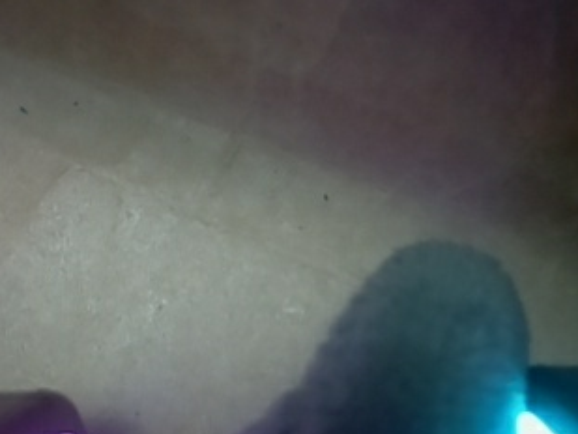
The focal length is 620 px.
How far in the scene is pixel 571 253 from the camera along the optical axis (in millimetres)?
83

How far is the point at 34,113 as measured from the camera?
0.079m

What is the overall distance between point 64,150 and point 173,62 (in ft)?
0.062

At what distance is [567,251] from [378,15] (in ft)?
0.131

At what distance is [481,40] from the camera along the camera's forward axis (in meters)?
0.078

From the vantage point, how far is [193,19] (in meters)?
0.076

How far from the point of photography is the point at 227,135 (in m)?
0.078

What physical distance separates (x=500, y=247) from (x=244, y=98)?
0.039 metres

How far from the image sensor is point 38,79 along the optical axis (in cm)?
7.9

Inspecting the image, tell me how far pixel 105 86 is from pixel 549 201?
6.0 centimetres

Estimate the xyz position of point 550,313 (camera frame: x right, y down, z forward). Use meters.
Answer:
(0.035, 0.013, 0.082)

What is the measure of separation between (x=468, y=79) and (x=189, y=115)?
1.42 inches

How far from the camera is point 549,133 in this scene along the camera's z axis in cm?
8.1

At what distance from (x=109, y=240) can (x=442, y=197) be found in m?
0.045

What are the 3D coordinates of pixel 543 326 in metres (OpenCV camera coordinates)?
(0.034, 0.014, 0.082)

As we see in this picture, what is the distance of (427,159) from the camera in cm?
8.3

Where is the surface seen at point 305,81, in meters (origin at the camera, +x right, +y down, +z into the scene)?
(0.002, -0.018, 0.081)

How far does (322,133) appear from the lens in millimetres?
83
